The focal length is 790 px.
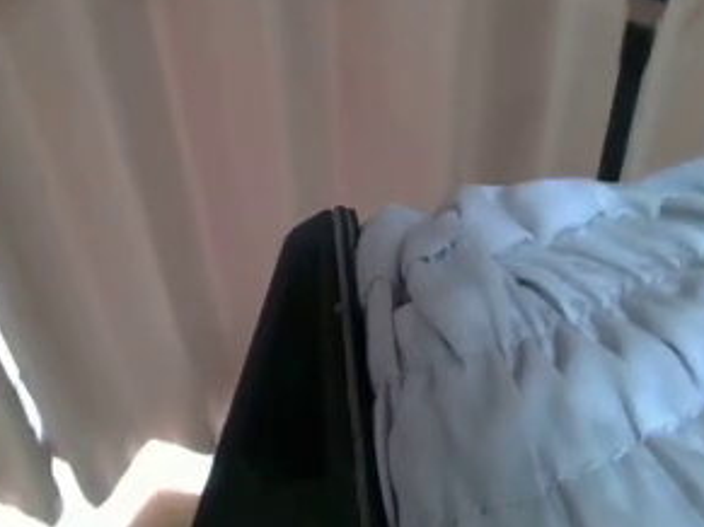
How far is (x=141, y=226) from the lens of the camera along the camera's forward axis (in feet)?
2.911

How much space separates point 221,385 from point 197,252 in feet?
0.787

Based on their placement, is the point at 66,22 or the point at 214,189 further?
the point at 214,189

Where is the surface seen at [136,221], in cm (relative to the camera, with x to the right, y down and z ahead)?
(-24.5, -4.9, 88.0)

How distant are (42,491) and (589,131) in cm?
91.9

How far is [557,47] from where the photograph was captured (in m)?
1.021

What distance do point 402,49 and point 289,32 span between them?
0.155 m

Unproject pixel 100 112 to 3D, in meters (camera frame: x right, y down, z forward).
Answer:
(-0.256, -0.153, 0.786)

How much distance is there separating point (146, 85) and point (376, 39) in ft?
0.864

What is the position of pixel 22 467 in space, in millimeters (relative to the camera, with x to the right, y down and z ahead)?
(-445, 274, 1036)

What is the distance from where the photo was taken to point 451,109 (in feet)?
3.284

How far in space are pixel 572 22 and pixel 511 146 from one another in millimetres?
172

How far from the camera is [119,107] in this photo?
31.27 inches

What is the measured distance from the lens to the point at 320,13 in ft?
2.777

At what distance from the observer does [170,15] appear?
2.541ft

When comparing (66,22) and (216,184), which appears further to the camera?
(216,184)

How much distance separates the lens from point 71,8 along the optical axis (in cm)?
71.6

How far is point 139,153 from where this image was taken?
835 millimetres

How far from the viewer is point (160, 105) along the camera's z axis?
32.59 inches

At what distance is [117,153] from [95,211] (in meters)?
0.082
